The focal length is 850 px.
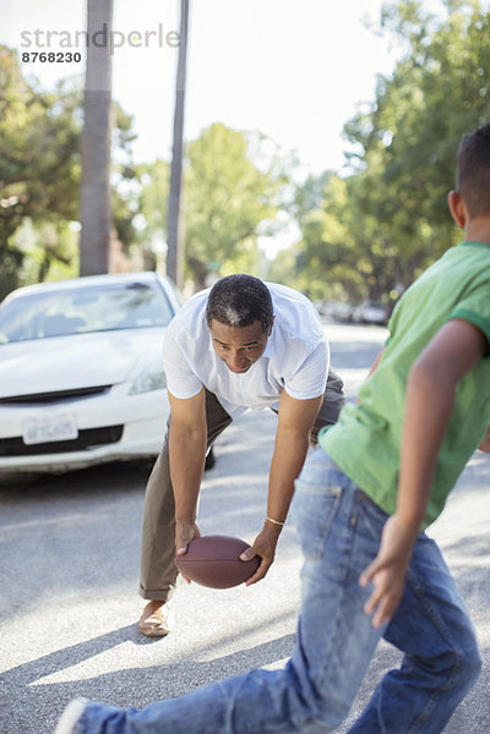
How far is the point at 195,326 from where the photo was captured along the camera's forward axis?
3.12 meters

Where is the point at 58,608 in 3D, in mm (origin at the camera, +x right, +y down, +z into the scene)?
(-895, 1159, 4062)

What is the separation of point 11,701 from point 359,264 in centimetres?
6615

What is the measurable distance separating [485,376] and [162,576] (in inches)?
89.7

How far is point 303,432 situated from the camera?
10.0 ft

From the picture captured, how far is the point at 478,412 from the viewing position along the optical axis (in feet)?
6.28

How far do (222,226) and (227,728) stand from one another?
59.4 meters

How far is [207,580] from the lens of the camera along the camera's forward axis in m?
3.12

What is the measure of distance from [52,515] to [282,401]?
3.06 metres

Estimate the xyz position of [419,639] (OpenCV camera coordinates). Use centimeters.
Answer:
(43, 67, 209)

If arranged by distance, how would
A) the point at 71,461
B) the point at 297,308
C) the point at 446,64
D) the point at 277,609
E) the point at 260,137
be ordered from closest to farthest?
1. the point at 297,308
2. the point at 277,609
3. the point at 71,461
4. the point at 446,64
5. the point at 260,137

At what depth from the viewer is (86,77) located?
13.2 metres

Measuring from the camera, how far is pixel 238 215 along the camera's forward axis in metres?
60.3

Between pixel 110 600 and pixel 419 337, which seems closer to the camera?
pixel 419 337

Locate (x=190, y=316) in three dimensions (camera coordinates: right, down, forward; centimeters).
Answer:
(-20, -19, 314)

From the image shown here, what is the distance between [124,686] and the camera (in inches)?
127

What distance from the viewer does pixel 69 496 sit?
6230mm

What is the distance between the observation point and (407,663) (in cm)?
219

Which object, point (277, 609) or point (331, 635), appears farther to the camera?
point (277, 609)

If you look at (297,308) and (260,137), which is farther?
(260,137)

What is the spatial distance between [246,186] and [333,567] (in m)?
60.3

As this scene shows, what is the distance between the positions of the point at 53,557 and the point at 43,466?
1287mm

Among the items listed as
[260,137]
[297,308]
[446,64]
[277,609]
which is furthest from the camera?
[260,137]
